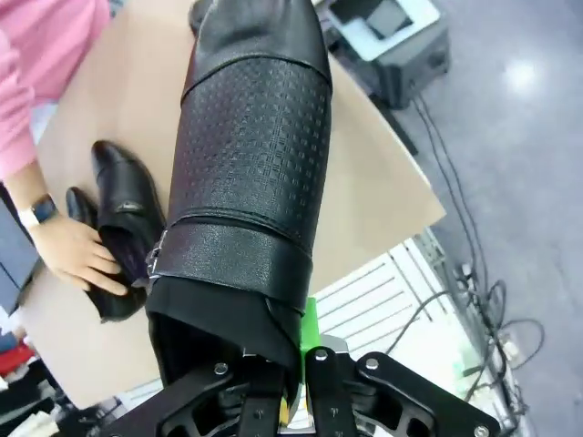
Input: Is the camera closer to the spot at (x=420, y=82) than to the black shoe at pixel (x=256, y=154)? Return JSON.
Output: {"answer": false}
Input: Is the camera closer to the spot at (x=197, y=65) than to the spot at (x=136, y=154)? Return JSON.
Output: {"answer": true}
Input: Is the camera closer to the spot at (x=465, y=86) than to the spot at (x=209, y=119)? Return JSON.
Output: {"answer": false}
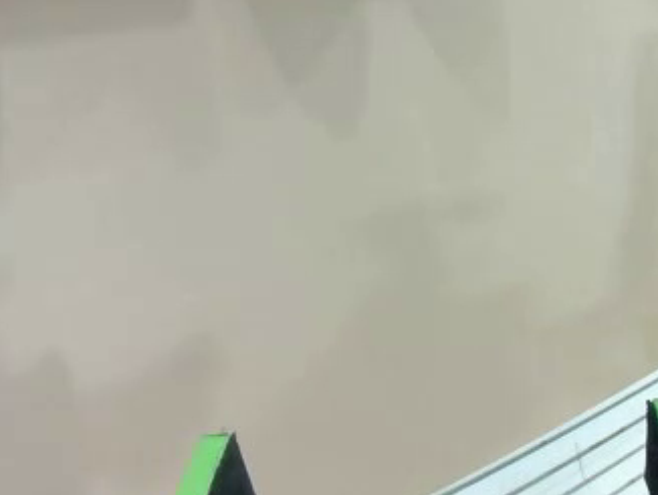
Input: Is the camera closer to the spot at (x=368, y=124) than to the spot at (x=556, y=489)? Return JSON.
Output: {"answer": true}
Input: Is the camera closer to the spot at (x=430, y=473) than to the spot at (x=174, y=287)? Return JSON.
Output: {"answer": false}
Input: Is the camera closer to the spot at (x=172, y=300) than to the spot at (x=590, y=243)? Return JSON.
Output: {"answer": true}
